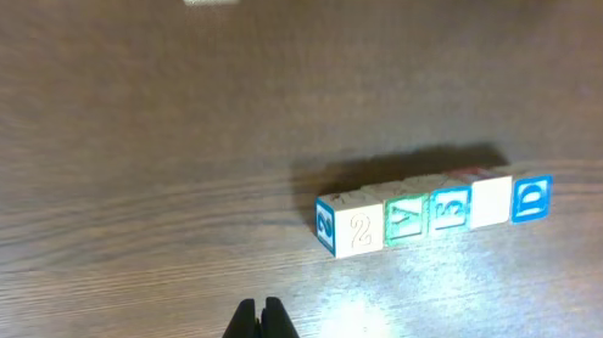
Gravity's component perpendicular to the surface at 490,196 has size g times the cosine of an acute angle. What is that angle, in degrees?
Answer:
0°
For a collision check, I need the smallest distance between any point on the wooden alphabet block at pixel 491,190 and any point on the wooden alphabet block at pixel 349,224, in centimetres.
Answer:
6 cm
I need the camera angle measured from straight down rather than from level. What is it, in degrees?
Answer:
23°
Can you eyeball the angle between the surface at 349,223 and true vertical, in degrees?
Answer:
89°
